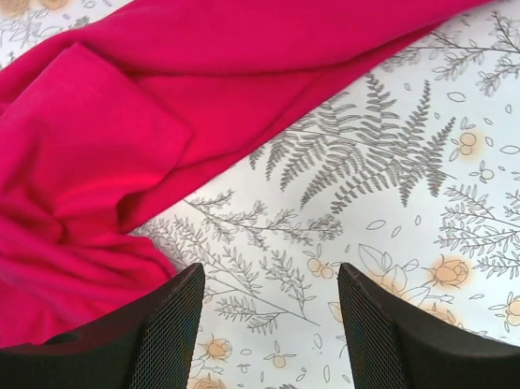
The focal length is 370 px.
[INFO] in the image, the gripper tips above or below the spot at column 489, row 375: Above
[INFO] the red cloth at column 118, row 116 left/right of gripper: Left
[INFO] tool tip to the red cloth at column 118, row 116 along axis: 121 millimetres
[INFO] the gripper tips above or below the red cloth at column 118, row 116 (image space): Below
